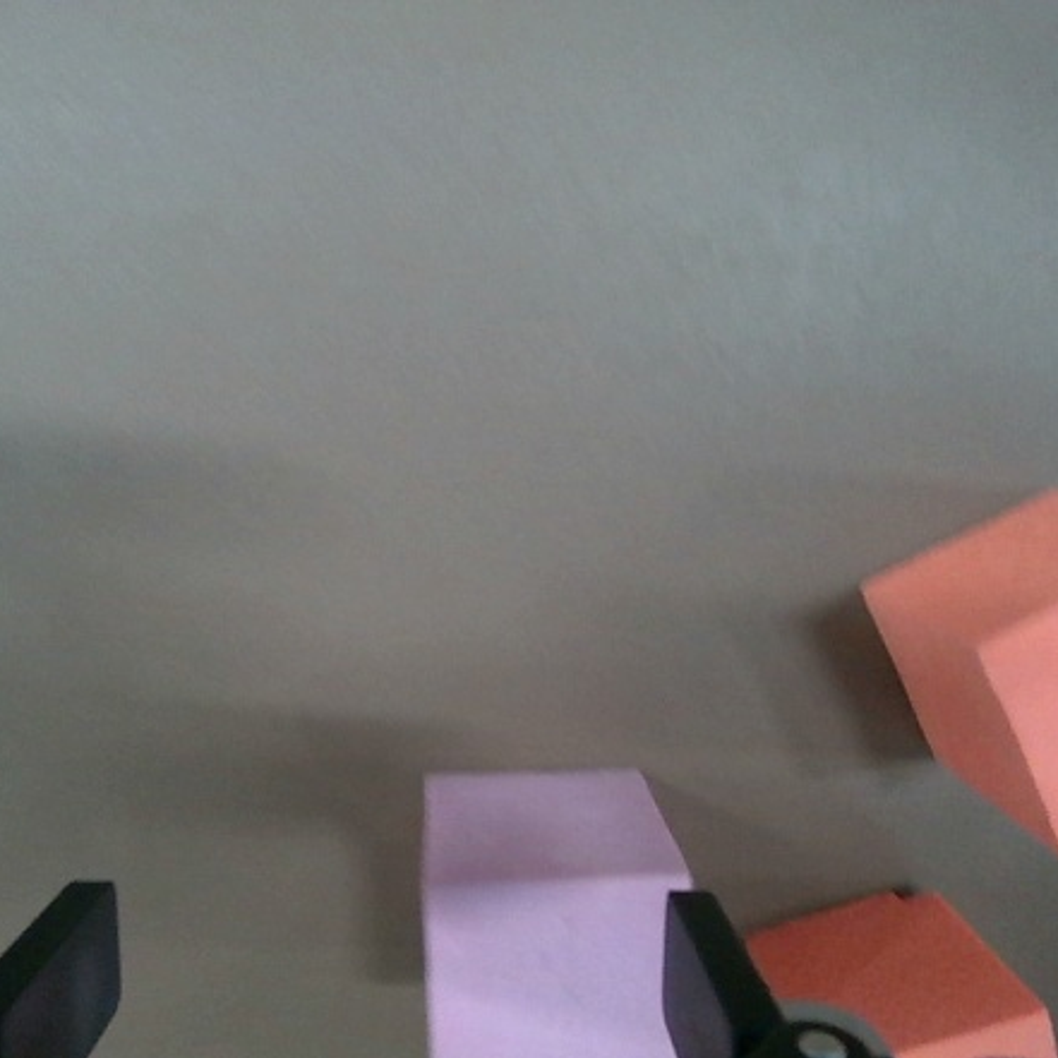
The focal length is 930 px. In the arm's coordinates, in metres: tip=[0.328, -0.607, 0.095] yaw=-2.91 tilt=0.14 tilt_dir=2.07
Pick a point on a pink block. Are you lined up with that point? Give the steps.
Pink block: at (1049, 634)
Spot straight below the gripper: (401, 726)
Error right in the image ≈ 0.145 m
Error up in the image ≈ 0.039 m
Image right, in the arm's axes = (cos(yaw), sin(yaw)) = (cos(-2.91), sin(-2.91)) = (-0.973, -0.230)
Image up, in the arm's axes = (-sin(yaw), cos(yaw)) = (0.230, -0.973)
Move = error right * image right + error up * image up = 0.145 * (-0.973, -0.230) + 0.039 * (0.230, -0.973) = (-0.132, -0.071) m
Target = tip + move = (0.328, -0.607) + (-0.132, -0.071) = (0.196, -0.678) m
Length of the move = sqrt((-0.132)^2 + (-0.071)^2) = 0.150 m
Lined up (within 0.02 m)? 0.150 >= 0.02, so no
